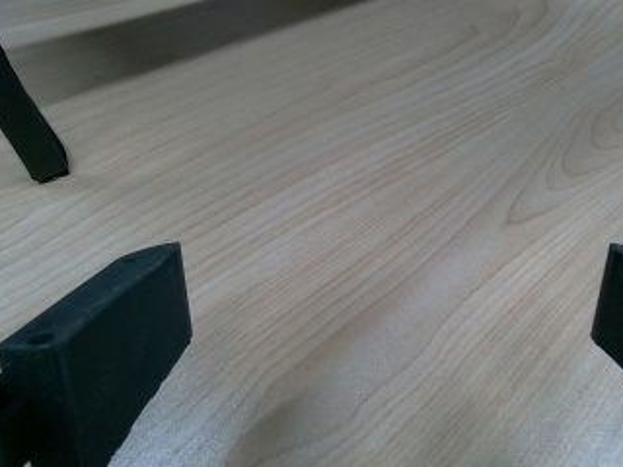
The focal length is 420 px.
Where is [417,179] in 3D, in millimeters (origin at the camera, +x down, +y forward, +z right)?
(-28, 214, 55)

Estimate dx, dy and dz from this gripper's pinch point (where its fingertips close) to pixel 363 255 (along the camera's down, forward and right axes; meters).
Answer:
(0.002, 0.070, 0.004)

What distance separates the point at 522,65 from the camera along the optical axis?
11.57 inches

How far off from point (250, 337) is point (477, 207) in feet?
0.403

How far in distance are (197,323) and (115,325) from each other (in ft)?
0.312

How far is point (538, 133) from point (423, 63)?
0.331 feet

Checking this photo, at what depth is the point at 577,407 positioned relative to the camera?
0.135 m

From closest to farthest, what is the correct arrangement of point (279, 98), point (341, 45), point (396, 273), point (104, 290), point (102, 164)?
1. point (104, 290)
2. point (396, 273)
3. point (102, 164)
4. point (279, 98)
5. point (341, 45)

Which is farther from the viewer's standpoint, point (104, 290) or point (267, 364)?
point (267, 364)

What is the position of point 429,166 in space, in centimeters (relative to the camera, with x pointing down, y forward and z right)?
(-3.6, 22.1, 6.3)

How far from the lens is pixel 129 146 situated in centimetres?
23.7

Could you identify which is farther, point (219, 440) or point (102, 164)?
point (102, 164)

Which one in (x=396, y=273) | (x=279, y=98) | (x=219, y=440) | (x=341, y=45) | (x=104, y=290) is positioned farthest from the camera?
(x=341, y=45)

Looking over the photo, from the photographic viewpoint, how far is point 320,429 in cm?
13.6

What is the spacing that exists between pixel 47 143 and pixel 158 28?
0.596ft

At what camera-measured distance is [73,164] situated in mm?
227

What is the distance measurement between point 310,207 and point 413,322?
0.075m

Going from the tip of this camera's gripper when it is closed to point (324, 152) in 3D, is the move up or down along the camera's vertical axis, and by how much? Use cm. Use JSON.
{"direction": "up", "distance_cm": 5.1}

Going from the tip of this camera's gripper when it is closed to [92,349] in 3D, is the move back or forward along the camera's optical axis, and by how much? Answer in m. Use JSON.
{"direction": "back", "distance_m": 0.047}

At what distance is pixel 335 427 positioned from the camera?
5.35 inches

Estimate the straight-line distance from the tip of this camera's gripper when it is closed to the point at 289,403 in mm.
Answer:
63

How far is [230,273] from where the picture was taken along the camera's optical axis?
0.178 meters

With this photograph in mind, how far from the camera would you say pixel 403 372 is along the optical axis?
0.482ft

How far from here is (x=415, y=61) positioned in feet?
0.983

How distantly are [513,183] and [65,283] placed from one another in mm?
209

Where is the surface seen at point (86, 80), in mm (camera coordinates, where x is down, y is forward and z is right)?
(-99, 286, -145)

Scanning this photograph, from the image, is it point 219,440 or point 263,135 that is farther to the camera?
point 263,135
